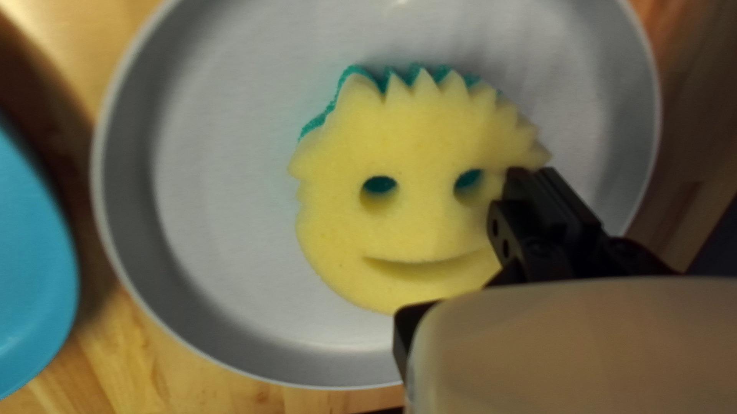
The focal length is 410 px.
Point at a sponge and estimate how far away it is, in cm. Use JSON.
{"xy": [407, 222], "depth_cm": 15.7}
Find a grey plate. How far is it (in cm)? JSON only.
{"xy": [207, 153], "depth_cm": 17.2}
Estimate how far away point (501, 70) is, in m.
0.176
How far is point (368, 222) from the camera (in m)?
0.155
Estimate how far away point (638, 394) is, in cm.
5.9
